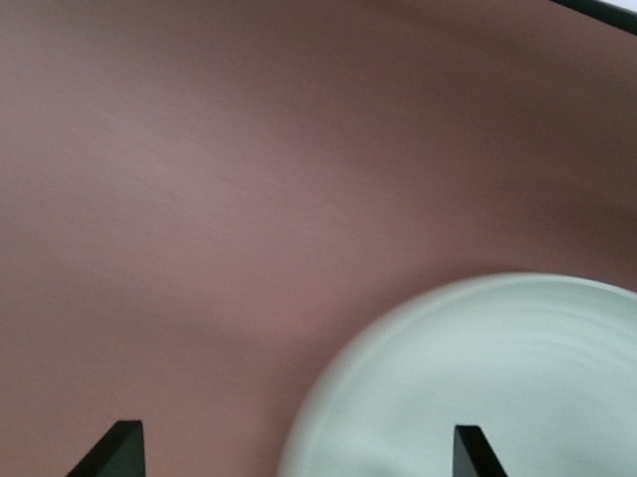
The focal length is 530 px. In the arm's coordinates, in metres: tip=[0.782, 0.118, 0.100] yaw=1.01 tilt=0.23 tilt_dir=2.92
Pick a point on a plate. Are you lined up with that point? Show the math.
Plate: pixel (610, 404)
Going straight down, the gripper lands at: (325, 391)
Offset right in the image ~ 0.133 m
Offset up in the image ~ -0.010 m
Image right, in the arm's axes = (cos(yaw), sin(yaw)) = (cos(1.01), sin(1.01)) = (0.532, 0.847)
Image up, in the arm's axes = (-sin(yaw), cos(yaw)) = (-0.847, 0.532)
Move = offset right * image right + offset up * image up = 0.133 * (0.532, 0.847) + (-0.010) * (-0.847, 0.532) = (0.079, 0.107) m
New position = tip + move = (0.782, 0.118) + (0.079, 0.107) = (0.861, 0.225) m
Distance to move = sqrt(0.079**2 + 0.107**2) = 0.133 m
Lined up (within 0.02 m)? 0.133 >= 0.02, so no
